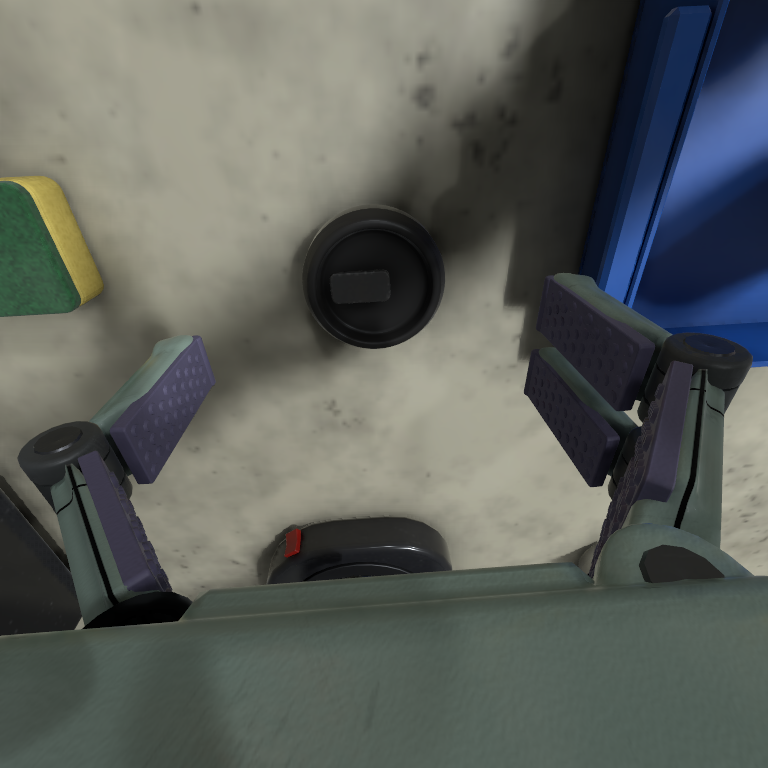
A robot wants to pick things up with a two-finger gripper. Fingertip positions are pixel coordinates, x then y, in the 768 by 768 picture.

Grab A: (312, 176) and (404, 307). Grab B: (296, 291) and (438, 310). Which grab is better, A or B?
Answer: B

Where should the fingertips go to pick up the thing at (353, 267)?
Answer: [[299, 279], [447, 266]]

